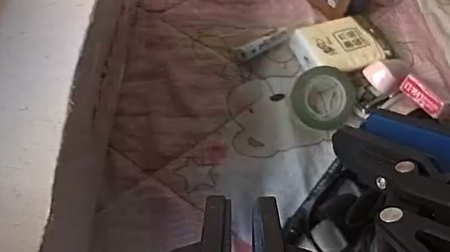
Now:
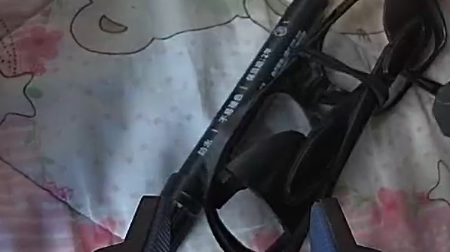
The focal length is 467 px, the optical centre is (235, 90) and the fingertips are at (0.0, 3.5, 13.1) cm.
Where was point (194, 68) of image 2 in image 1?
[300, 167]
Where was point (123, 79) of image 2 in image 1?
[262, 171]
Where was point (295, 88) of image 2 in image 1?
[355, 174]
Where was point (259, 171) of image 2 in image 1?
[333, 212]
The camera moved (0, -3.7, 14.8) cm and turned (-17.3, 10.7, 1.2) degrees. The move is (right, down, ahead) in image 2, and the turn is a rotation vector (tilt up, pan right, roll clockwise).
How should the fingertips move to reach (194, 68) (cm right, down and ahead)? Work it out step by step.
In image 1: (300, 167)
Lens distortion: small
Without the rotation = (300, 167) rotated by (17.3, -10.7, -1.2) degrees = (212, 24)
Shift in y = 24 - 68 = -44 px
Pixels from centre = 24 - 90 = -66 px
Depth = (focal length * move down - pixels from centre * move ahead) / shift = (467 * (-3.7) - (-66) * 14.8) / (-44) = (-1727.9 - (-976.8)) / (-44) = -751.1 / (-44) = 17.1 cm
Right of the camera = (x - centre x) * depth / focal length = (194 - 235) * 17.1 / 467 = -1.5 cm
Down from the camera = (y - centre y) * depth / focal length = (68 - 90) * 17.1 / 467 = -0.8 cm
From the fingertips = (right, down, depth) - fingertips = (-1.5, -0.8, 17.1) - (0.0, 3.5, 13.1) = (-1.5, -4.3, 4.0) cm
Would the fingertips close on that exact spot? no
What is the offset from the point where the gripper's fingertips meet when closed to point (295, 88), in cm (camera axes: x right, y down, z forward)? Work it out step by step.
In image 1: (355, 174)
Lens distortion: too large to triangulate
Estimated depth ~ 17.9 cm
Right of the camera = (x - centre x) * depth / focal length = (295 - 235) * 17.9 / 467 = 2.3 cm
Down from the camera = (y - centre y) * depth / focal length = (88 - 90) * 17.9 / 467 = -0.1 cm
From the fingertips = (right, down, depth) - fingertips = (2.3, -0.1, 17.9) - (0.0, 3.5, 13.1) = (2.3, -3.6, 4.8) cm
Would the fingertips close on that exact spot? no
